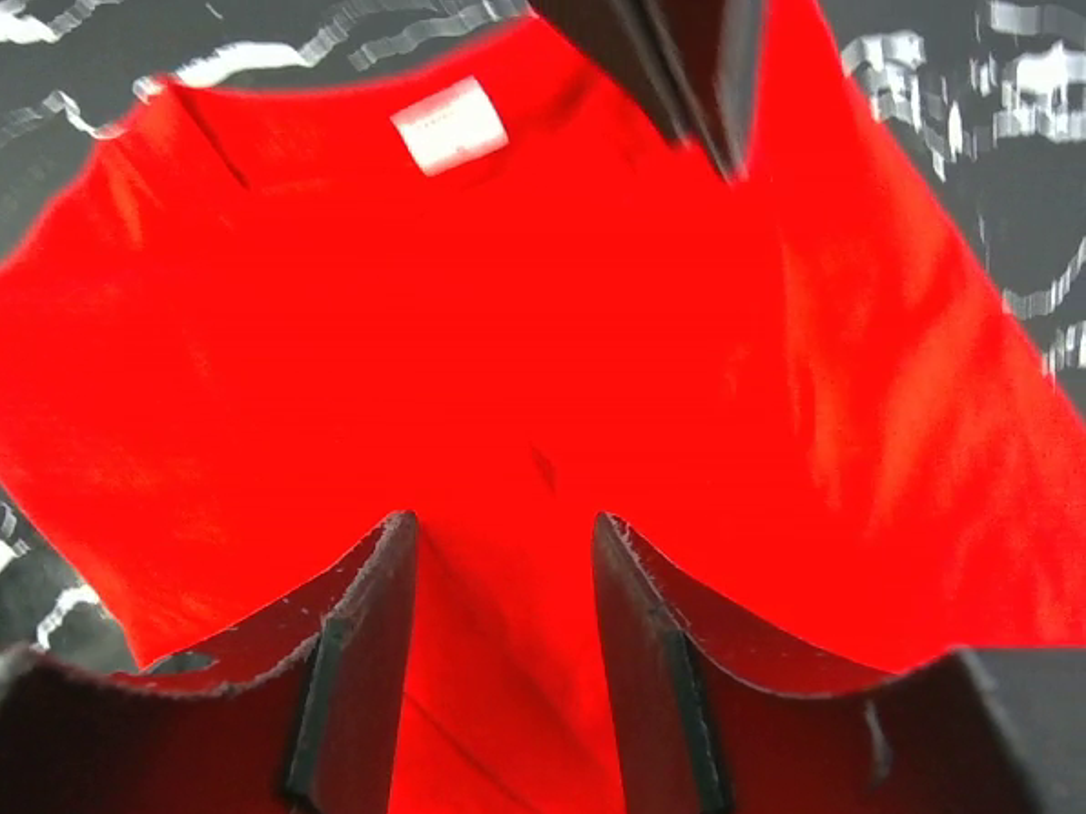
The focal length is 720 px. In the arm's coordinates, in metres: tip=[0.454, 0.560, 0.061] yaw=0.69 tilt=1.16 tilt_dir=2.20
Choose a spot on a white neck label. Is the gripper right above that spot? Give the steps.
White neck label: at (452, 128)
Going straight down, the gripper lands at: (488, 548)
Gap right in the image ≈ -0.012 m
Gap up in the image ≈ 0.112 m
Image right, in the arm's axes = (cos(yaw), sin(yaw)) = (cos(0.69), sin(0.69)) = (0.771, 0.637)
Image up, in the arm's axes = (-sin(yaw), cos(yaw)) = (-0.637, 0.771)
Move = gap right × image right + gap up × image up = -0.012 × (0.771, 0.637) + 0.112 × (-0.637, 0.771) = (-0.081, 0.079) m
Target = tip + move = (0.454, 0.560) + (-0.081, 0.079) = (0.373, 0.639) m
Distance to move = √((-0.081)² + 0.079²) = 0.113 m
Lined up (within 0.02 m)? 0.113 ≥ 0.02, so no
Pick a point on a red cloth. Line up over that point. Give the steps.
Red cloth: at (270, 337)
Going straight down, the gripper lands at: (488, 548)
Gap right in the image ≈ -0.058 m
Gap up in the image ≈ 0.054 m
Image right, in the arm's axes = (cos(yaw), sin(yaw)) = (cos(0.69), sin(0.69)) = (0.771, 0.637)
Image up, in the arm's axes = (-sin(yaw), cos(yaw)) = (-0.637, 0.771)
Move = gap right × image right + gap up × image up = -0.058 × (0.771, 0.637) + 0.054 × (-0.637, 0.771) = (-0.079, 0.005) m
Target = tip + move = (0.454, 0.560) + (-0.079, 0.005) = (0.375, 0.565) m
Distance to move = √((-0.079)² + 0.005²) = 0.079 m
Lined up before moving (within 0.02 m)? 0.079 ≥ 0.02, so no
